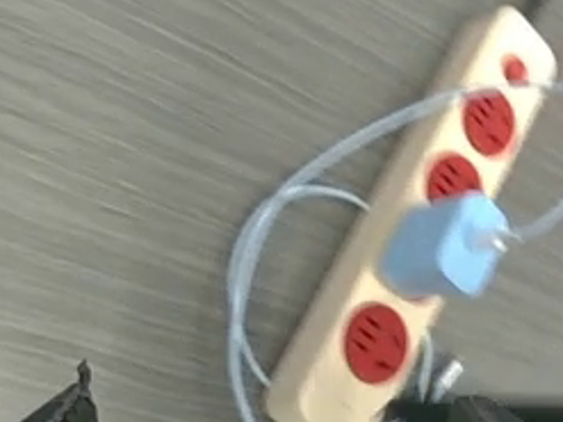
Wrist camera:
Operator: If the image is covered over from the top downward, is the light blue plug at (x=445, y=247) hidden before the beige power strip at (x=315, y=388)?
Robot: yes
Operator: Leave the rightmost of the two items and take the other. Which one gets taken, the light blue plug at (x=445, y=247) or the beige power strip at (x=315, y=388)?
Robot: the beige power strip
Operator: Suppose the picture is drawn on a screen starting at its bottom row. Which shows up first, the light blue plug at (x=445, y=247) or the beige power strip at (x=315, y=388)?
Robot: the beige power strip
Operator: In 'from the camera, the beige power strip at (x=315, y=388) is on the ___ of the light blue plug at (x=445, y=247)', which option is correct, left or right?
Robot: left
